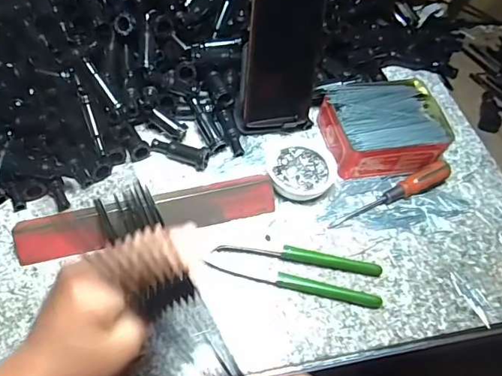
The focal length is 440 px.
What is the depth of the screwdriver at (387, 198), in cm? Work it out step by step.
Opposite edges: (330, 227), (450, 167)
Physical size across the line of sight ≈ 14.4 cm
Size in the image = √((450 - 330)² + (227 - 167)²) = 134 px
Depth = focal length × physical size / size in the image = 440 × 14.4 / 134 = 47.3 cm
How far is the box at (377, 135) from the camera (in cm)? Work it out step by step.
Opposite edges: (319, 129), (451, 130)
Physical size across the line of sight ≈ 15.2 cm
Size in the image = √((451 - 319)² + (130 - 129)²) = 132 px
Depth = focal length × physical size / size in the image = 440 × 15.2 / 132 = 50.7 cm
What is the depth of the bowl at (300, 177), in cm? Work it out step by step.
Opposite edges: (266, 173), (335, 173)
Physical size across the line of sight ≈ 7.6 cm
Size in the image = 335 - 266 = 69 px
Depth = focal length × physical size / size in the image = 440 × 7.6 / 69 = 48.5 cm
